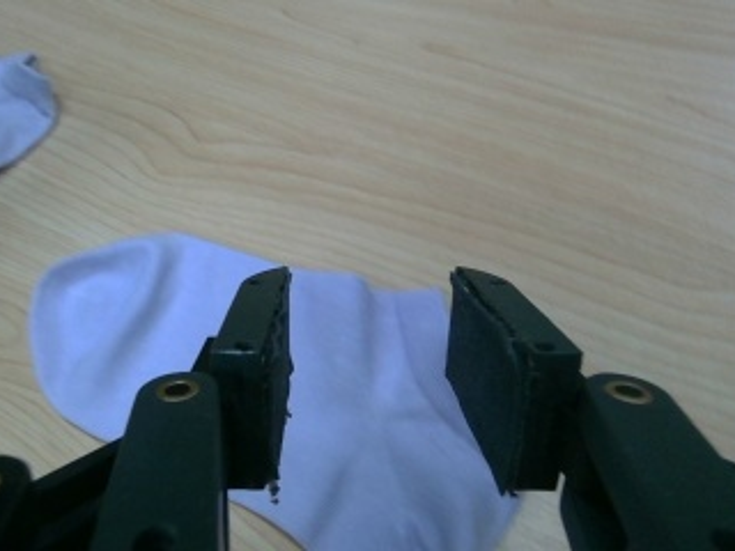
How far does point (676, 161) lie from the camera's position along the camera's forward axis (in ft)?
0.698

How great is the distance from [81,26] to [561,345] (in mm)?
346

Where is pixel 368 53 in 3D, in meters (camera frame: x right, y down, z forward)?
(0.000, -0.117, 0.262)

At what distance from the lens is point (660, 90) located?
0.773ft

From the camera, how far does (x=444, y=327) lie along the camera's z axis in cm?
17.5

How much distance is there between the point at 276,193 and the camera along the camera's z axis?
0.702ft

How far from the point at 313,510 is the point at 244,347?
9.4 centimetres

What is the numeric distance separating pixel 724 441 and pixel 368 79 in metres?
0.205

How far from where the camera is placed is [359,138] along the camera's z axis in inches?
9.01

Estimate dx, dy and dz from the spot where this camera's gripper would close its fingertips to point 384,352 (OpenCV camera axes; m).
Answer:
(0.006, 0.020, 0.058)

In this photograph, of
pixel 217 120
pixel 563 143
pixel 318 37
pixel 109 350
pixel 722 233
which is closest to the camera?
pixel 109 350

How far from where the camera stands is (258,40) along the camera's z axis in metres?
0.275

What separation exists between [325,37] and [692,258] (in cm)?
20.6

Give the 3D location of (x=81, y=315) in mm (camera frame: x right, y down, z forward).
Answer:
(-109, 15, 182)

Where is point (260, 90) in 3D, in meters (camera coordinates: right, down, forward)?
(-0.055, -0.095, 0.252)

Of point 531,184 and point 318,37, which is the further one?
point 318,37

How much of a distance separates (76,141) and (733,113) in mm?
303

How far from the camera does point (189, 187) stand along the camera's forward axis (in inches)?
8.62

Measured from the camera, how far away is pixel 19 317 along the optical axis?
0.612 ft

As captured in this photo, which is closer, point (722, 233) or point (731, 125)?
point (722, 233)

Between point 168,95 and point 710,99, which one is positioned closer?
point 710,99

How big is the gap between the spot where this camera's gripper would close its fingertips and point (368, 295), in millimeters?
71

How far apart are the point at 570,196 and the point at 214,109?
0.563ft

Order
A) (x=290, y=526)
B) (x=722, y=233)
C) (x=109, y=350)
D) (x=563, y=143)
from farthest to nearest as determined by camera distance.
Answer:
1. (x=563, y=143)
2. (x=722, y=233)
3. (x=109, y=350)
4. (x=290, y=526)

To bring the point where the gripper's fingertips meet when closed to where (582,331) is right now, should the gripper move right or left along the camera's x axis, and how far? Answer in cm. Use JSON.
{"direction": "right", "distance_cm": 7.2}

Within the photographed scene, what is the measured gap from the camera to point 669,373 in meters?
0.166

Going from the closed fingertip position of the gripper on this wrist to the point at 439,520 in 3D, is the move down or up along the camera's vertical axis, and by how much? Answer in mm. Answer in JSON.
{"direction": "down", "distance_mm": 62}
